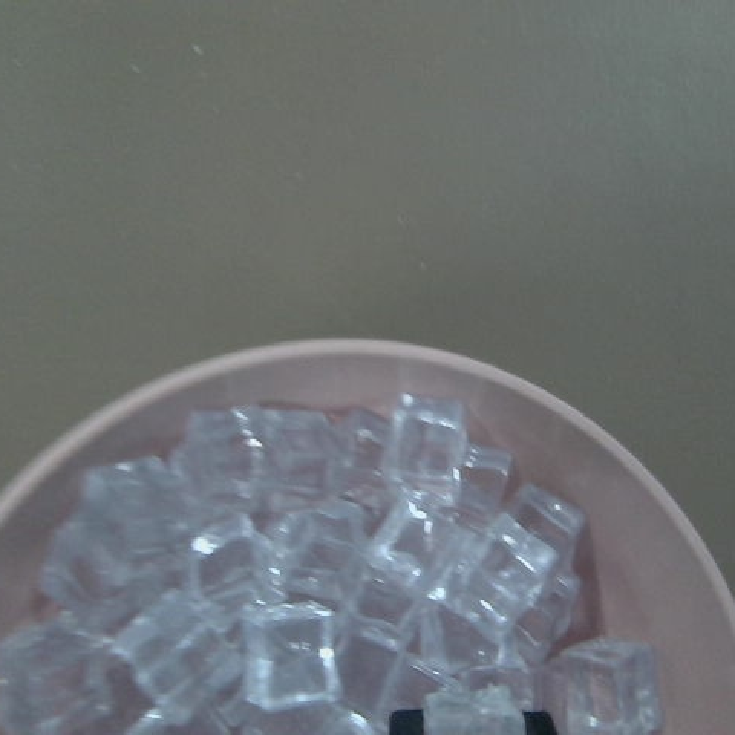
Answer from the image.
- If I'm looking through this camera, how far away is the ice at (287,636)?
- 7.7 inches.
- Let me know whether the ice at (287,636) exceeds 1.3 inches in width. (yes/no)
- No.
